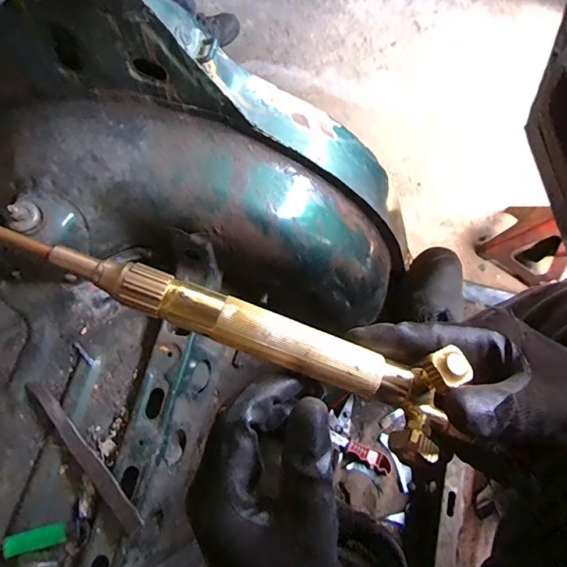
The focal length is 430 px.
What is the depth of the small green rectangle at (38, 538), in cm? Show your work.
Edges: (1, 548), (67, 531)
True span ≈ 7.9 cm
Span in pixels = √((67 - 1)² + (548 - 531)²) = 68 px
Depth = focal length · true span / span in pixels = 430 · 7.9 / 68 = 50.0 cm
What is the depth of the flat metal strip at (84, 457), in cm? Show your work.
Edges: (34, 382), (137, 530)
True span ≈ 22.6 cm
Span in pixels = √((137 - 34)² + (530 - 382)²) = 180 px
Depth = focal length · true span / span in pixels = 430 · 22.6 / 180 = 54.0 cm
